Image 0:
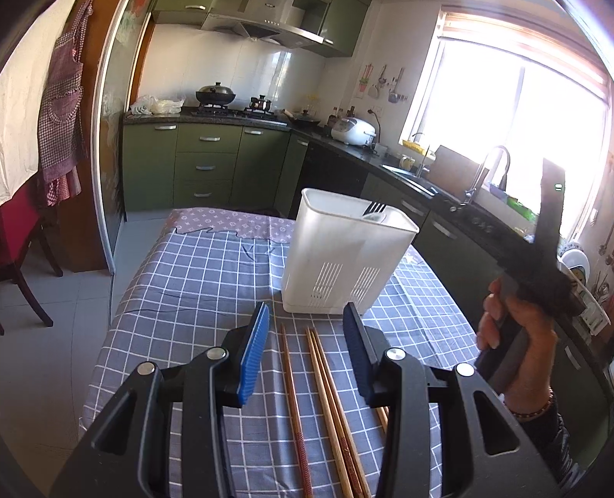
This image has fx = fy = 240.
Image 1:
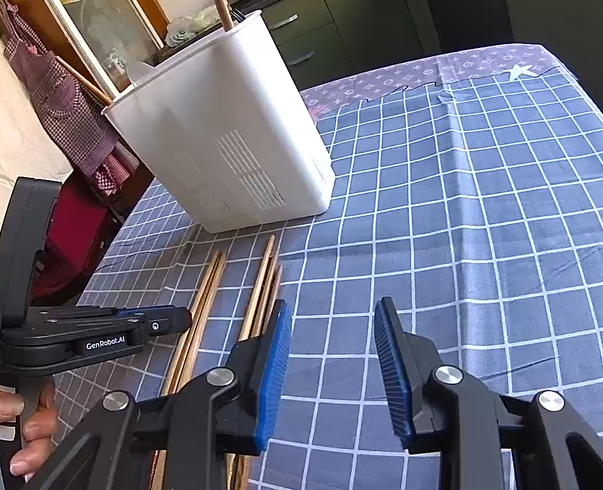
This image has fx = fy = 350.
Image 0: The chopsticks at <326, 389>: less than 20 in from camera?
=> Yes.
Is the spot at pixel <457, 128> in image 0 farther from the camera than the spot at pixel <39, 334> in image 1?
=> Yes.
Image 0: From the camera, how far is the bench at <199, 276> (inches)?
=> 12.8 in.
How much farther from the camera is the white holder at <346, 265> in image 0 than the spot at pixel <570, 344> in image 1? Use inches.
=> 5.8 in.
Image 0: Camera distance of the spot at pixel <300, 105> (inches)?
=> 82.4 in.
